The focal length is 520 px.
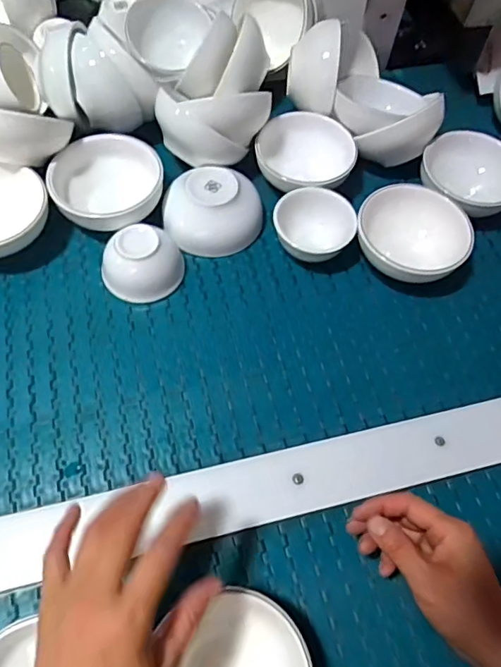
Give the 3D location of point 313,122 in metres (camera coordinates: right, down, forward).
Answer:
(0.073, -0.244, 0.596)

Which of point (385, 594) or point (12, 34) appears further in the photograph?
point (12, 34)

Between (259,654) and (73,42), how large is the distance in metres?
0.612

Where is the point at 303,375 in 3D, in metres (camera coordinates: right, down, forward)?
(0.052, 0.041, 0.502)

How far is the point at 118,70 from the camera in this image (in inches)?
22.19

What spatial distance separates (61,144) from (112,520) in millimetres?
416

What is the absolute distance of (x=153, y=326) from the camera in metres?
0.520

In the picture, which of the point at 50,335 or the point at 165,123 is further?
the point at 165,123

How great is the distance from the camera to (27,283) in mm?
537

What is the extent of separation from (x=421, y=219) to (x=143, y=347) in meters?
0.328

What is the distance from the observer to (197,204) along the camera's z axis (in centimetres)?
54.8

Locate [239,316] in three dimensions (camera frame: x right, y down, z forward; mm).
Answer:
(-11, -18, 530)

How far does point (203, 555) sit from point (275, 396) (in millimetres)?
153

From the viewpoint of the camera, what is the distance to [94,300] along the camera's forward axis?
20.90 inches

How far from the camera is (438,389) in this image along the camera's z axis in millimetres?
502

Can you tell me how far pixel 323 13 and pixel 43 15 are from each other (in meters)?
0.344

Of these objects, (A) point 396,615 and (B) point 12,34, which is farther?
(B) point 12,34

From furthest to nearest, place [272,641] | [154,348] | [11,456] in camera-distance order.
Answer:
1. [154,348]
2. [11,456]
3. [272,641]

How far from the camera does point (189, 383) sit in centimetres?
49.2

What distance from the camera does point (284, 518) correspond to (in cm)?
43.4

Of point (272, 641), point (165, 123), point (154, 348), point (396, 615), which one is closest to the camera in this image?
point (272, 641)

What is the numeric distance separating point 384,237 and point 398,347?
14.5 centimetres

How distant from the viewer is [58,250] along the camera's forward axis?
556mm
